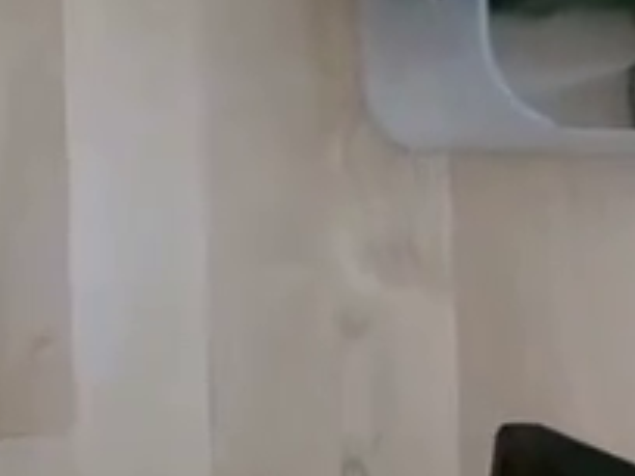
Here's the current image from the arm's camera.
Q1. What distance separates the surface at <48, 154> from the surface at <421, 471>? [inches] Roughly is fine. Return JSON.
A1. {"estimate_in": 7}

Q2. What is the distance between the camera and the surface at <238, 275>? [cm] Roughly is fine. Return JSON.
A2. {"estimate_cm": 34}

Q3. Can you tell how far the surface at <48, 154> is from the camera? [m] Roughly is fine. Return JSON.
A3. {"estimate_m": 0.32}

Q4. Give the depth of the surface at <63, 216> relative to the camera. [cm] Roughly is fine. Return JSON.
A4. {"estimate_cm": 32}

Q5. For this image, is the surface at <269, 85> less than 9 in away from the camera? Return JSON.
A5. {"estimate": false}

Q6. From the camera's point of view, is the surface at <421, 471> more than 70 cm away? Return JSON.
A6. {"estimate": false}

